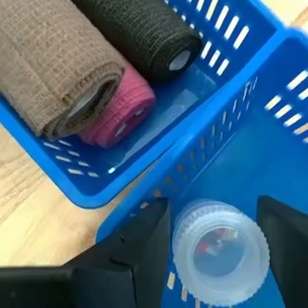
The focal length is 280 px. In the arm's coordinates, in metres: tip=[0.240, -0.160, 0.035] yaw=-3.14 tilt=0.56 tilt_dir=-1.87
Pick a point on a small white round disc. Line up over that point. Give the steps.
Small white round disc: pixel (218, 253)
Going straight down, the gripper lands at: (214, 205)
Error right in the picture ≈ 0.000 m
Error up in the picture ≈ -0.017 m
Picture right, in the arm's axes = (cos(yaw), sin(yaw)) = (cos(-3.14), sin(-3.14)) = (-1.000, -0.002)
Picture up, in the arm's axes = (-sin(yaw), cos(yaw)) = (0.002, -1.000)
Move = error right * picture right + error up * picture up = 0.000 * (-1.000, -0.002) + (-0.017) * (0.002, -1.000) = (0.000, 0.017) m
Target = tip + move = (0.240, -0.160) + (0.000, 0.017) = (0.240, -0.143) m
Length of the move = sqrt(0.000^2 + 0.017^2) = 0.017 m
Lined up before the move (within 0.02 m)? 0.017 < 0.02, so yes
